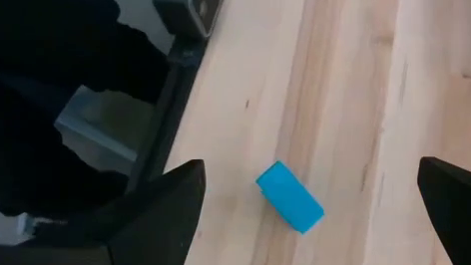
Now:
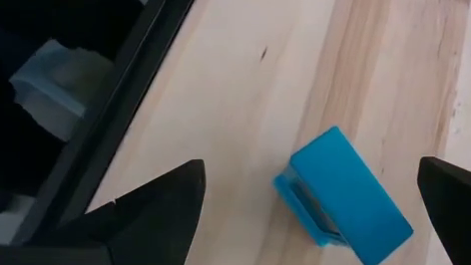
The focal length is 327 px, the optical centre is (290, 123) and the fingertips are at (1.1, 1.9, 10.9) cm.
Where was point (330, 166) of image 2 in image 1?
[280, 183]
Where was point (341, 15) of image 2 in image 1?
[298, 69]
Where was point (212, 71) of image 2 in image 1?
[214, 119]
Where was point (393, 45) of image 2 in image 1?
[337, 85]
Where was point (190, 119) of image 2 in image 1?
[203, 154]
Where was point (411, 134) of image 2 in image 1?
[353, 148]
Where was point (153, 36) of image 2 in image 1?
[174, 97]
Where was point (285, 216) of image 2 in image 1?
[272, 215]
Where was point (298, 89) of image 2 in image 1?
[272, 126]
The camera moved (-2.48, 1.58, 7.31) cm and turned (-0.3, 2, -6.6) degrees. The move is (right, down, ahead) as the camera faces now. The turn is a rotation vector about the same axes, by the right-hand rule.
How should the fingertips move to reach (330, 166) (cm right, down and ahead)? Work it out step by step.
In image 1: (280, 183)
Lens distortion: small
Corrected for the turn = (280, 183) rotated by (0.3, -2, 6.6) degrees = (262, 179)
Shift in x = 262 − 330 = -68 px
Pixels from centre = 262 − 290 = -28 px
Depth = (focal length × move right − pixels from centre × move ahead) / shift = (327 × (-2.48) − (-28) × 7.31) / (-68) = (-810.96 − (-204.68)) / (-68) = -606.28 / (-68) = 8.9 cm
Right of the camera = (x − centre x) × depth / focal length = (330 − 290) × 8.9 / 327 = 1.1 cm
Down from the camera = (y − centre y) × depth / focal length = (166 − 123) × 8.9 / 327 = 1.2 cm
Offset = (right, down, depth) − fingertips = (1.1, 1.2, 8.9) − (1.1, 1.9, 10.9) = (0.0, -0.7, -2.0) cm
Between the fingers? maybe
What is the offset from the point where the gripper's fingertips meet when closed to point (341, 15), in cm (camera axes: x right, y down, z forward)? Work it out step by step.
In image 1: (298, 69)
Lens distortion: small
Corrected for the turn = (298, 69) rotated by (0.3, -2, 6.6) degrees = (293, 68)
Shift in y = 68 − 15 = 53 px
Pixels from centre = 68 − 123 = -55 px
Depth = (focal length × move down − pixels from centre × move ahead) / shift = (327 × 1.58 − (-55) × 7.31) / 53 = (516.66 − (-402.05)) / 53 = 918.71 / 53 = 17.3 cm
Right of the camera = (x − centre x) × depth / focal length = (341 − 290) × 17.3 / 327 = 2.7 cm
Down from the camera = (y − centre y) × depth / focal length = (15 − 123) × 17.3 / 327 = -5.7 cm
Offset = (right, down, depth) − fingertips = (2.7, -5.7, 17.3) − (1.1, 1.9, 10.9) = (1.6, -7.6, 6.4) cm
Between the fingers? no
